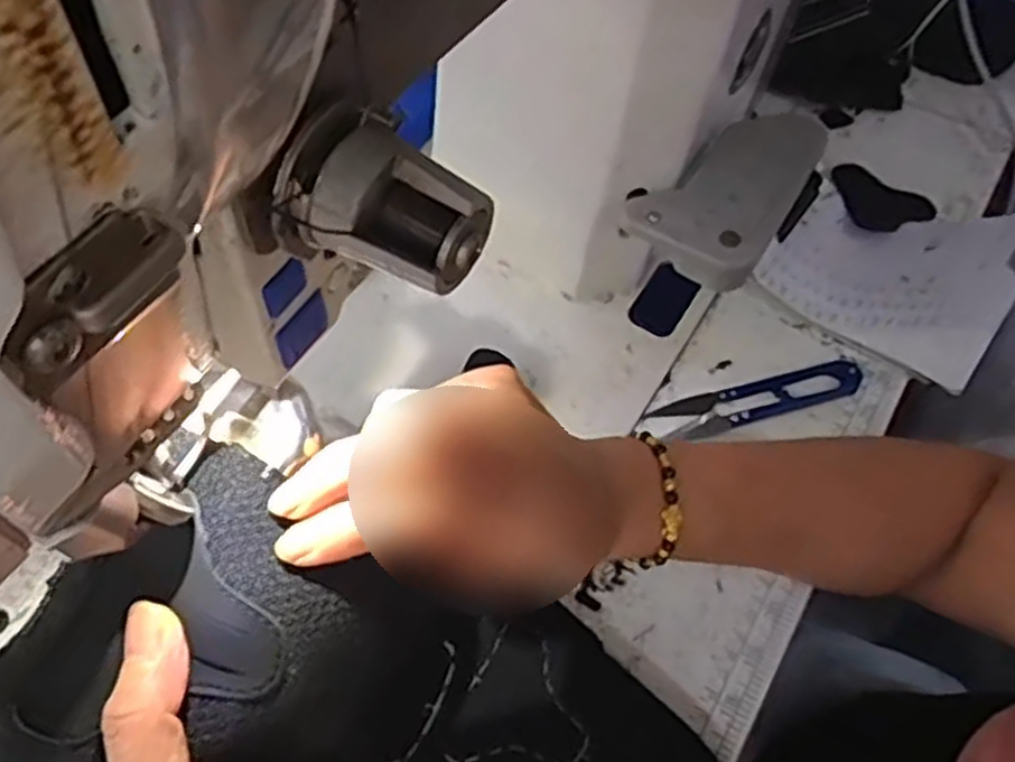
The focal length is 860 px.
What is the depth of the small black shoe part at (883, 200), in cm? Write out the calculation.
Opposite edges: (831, 170), (934, 218)
Physical size ≈ 7.1 cm
Apparent size = sqrt((934 - 831)^2 + (218 - 170)^2) = 114 px
Depth = focal length * physical size / apparent size = 860 * 7.1 / 114 = 53.6 cm
